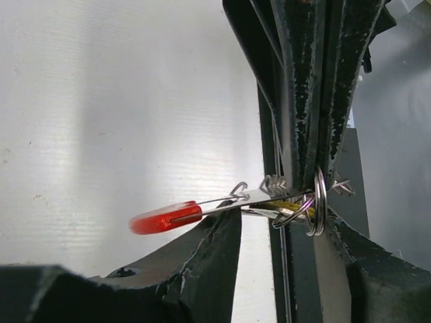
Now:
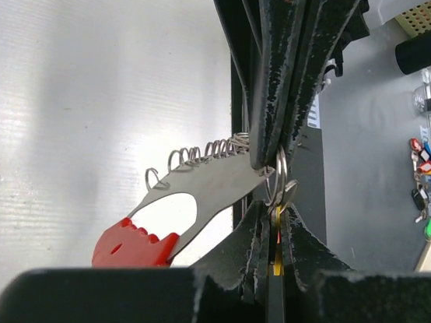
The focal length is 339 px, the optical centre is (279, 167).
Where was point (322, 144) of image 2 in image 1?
[358, 143]
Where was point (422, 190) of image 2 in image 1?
out of view
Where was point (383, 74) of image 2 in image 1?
[419, 63]
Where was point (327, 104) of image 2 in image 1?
[359, 102]
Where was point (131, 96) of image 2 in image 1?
[161, 115]
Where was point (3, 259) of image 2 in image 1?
hidden
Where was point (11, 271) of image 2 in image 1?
hidden
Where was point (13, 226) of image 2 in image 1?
[61, 247]
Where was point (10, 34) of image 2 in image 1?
[48, 71]
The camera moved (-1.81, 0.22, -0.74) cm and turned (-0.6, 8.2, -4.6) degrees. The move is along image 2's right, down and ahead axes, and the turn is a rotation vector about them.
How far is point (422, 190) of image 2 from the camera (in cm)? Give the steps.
In image 1: out of view, so can't triangulate
Depth ≈ 69.4 cm
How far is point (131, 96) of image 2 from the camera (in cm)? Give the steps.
In image 1: (161, 115)
Lens distortion: small
Corrected for the turn = (161, 115) rotated by (0.6, -8.2, 4.6) degrees = (108, 96)
Disparity in x = 108 - 131 = -23 px
Pixels from centre = 108 - 279 = -171 px
Depth = (focal length · move right - pixels from centre · move ahead) / disparity = (339 · (-1.81) - (-171) · (-0.74)) / (-23) = (-613.59 - 126.54) / (-23) = -740.13 / (-23) = 32.2 cm
